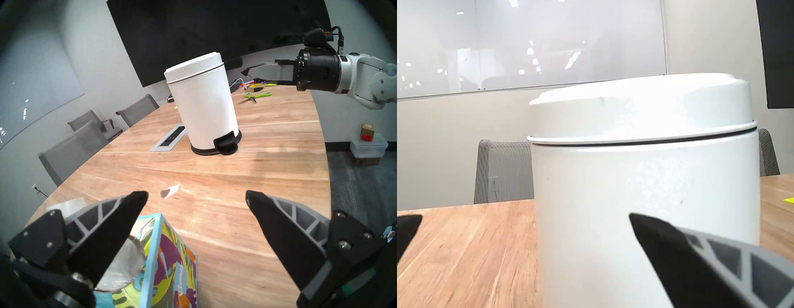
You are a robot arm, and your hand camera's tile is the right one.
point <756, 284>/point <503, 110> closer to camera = point <756, 284>
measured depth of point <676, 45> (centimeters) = 261
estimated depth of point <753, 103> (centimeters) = 175
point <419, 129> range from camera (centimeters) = 264
